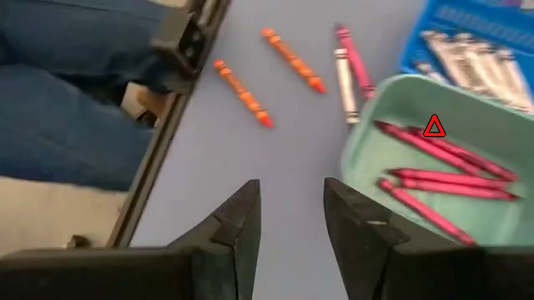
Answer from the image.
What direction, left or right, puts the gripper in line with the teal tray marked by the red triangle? right
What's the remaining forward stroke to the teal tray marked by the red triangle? approximately 12.9 centimeters
